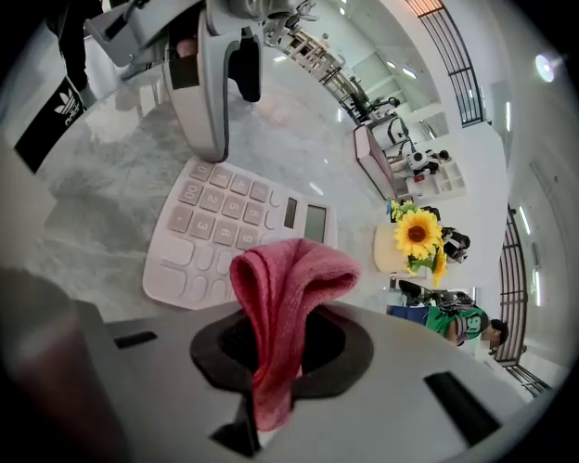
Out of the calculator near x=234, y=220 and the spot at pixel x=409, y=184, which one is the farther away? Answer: the spot at pixel x=409, y=184
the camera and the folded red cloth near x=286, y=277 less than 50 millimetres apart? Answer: no
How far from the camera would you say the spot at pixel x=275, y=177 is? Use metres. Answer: approx. 0.159 metres
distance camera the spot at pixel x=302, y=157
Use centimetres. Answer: approx. 19.3 centimetres
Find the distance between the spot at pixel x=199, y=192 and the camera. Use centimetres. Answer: approx. 9.4 centimetres
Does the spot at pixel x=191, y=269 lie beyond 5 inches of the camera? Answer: no
